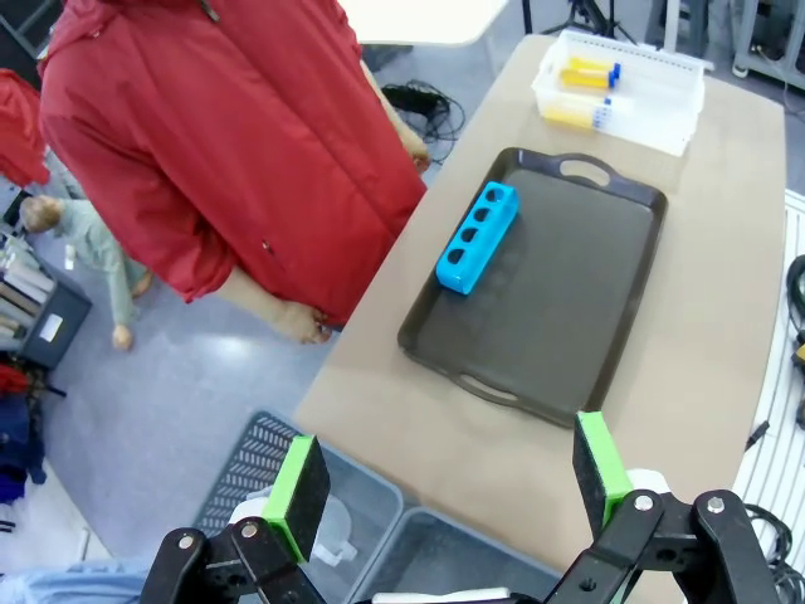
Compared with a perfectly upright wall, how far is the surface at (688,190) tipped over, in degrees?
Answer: 90
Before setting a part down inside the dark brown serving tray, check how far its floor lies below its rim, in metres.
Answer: 0.023
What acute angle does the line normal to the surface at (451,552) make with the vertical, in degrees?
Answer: 1
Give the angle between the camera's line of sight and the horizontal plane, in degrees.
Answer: 60
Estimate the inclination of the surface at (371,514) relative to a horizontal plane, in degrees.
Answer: 1
